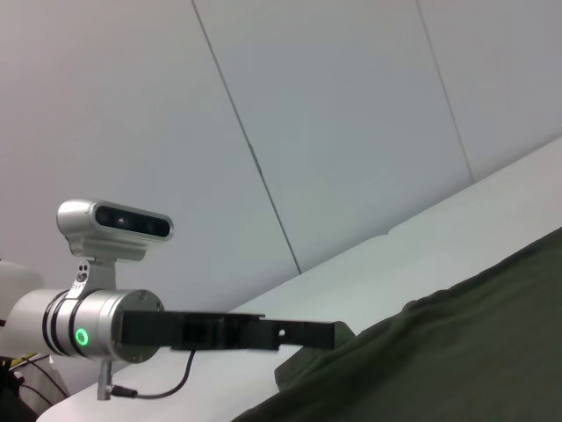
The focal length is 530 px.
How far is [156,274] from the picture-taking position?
2.703 ft

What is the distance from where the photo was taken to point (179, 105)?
0.82 meters

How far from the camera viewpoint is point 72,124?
770mm

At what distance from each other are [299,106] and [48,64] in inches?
14.96

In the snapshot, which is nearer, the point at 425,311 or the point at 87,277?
the point at 87,277

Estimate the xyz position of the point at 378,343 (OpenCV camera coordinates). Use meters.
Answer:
(0.089, 0.126, 0.517)

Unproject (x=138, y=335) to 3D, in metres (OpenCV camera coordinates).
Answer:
(-0.101, 0.084, 0.366)

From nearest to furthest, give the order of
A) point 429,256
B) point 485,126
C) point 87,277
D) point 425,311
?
point 87,277 → point 425,311 → point 429,256 → point 485,126

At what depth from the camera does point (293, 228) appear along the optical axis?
894mm

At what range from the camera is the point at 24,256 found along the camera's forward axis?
2.492ft

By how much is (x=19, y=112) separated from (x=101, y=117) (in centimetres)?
10.6

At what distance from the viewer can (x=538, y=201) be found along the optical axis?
0.77 m

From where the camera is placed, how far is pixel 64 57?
29.90 inches

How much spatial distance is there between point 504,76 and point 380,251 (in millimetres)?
455

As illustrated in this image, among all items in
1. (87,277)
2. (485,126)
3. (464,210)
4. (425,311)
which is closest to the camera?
(87,277)

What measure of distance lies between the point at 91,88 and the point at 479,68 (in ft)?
2.24

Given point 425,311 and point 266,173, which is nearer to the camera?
point 425,311

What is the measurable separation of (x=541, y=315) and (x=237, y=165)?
51.5 cm

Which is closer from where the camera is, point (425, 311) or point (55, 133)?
point (425, 311)

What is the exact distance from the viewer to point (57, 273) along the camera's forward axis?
0.78 m

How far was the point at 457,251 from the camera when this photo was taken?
0.70 meters

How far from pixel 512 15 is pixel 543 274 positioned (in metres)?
0.66

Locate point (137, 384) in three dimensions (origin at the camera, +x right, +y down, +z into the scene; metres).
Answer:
(-0.195, 0.226, 0.706)
